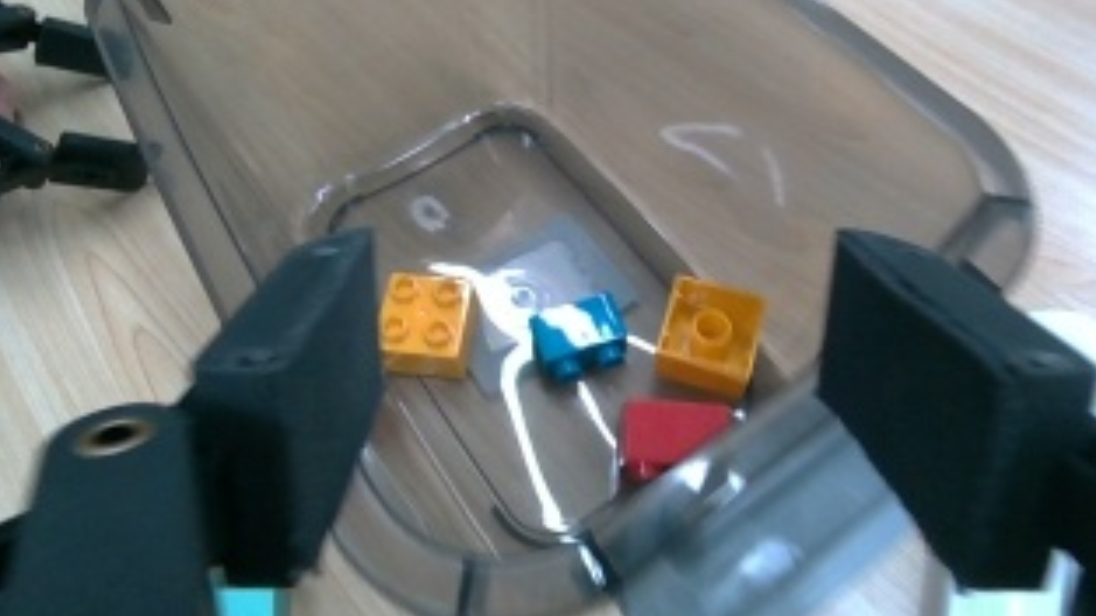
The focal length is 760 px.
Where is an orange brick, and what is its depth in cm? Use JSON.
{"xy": [425, 323], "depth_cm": 27.1}
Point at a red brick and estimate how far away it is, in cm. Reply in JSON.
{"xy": [670, 432], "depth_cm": 23.2}
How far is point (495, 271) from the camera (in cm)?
30.8
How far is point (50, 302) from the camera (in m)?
0.314
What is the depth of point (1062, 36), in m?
0.364
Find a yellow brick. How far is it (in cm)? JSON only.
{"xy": [709, 334], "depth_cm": 26.5}
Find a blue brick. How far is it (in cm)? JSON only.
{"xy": [579, 334], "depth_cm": 27.1}
